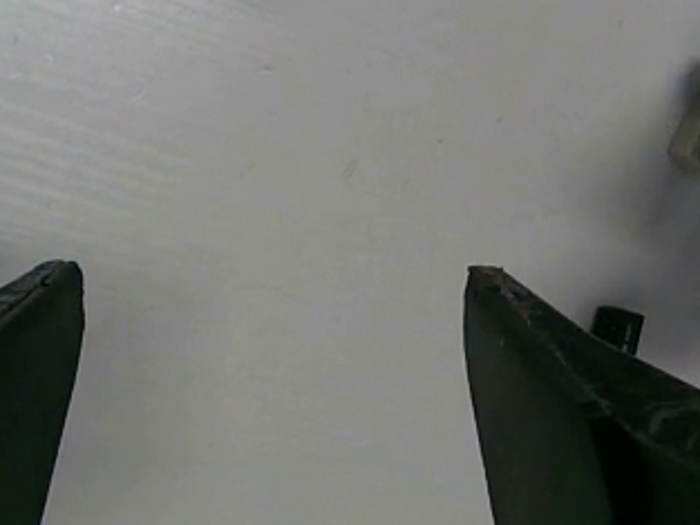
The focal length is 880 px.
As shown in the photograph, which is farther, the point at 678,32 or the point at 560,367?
the point at 678,32

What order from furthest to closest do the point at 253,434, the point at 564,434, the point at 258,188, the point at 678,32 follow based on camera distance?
the point at 678,32, the point at 253,434, the point at 258,188, the point at 564,434

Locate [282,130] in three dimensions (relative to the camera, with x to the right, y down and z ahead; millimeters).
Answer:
(-23, -45, 296)

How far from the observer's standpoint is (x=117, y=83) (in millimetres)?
262

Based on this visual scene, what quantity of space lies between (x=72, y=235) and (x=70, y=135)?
0.103 feet

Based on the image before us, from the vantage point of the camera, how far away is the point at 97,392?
28.6cm

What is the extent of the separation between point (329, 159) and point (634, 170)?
15.5 centimetres

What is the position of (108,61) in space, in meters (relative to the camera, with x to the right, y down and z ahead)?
(-0.073, -0.061, 0.259)

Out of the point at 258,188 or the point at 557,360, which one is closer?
the point at 557,360

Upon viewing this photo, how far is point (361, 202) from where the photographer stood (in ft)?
1.049

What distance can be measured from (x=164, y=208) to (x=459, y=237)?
0.403ft

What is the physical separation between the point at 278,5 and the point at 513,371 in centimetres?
19.8

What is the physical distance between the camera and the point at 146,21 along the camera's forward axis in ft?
0.857

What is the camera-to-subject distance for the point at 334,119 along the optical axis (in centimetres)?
30.5

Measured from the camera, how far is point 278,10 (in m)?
0.283

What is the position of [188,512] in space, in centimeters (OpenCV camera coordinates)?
(-5.7, 8.8, 31.7)

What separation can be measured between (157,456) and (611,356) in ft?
0.752

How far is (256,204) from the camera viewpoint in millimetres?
298

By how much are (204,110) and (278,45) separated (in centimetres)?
3.3

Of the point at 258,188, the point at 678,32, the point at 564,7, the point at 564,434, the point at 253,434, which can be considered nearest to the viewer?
the point at 564,434

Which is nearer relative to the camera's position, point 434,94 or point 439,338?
point 434,94

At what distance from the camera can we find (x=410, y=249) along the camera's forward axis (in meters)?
0.337

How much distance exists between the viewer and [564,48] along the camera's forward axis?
35.1 centimetres
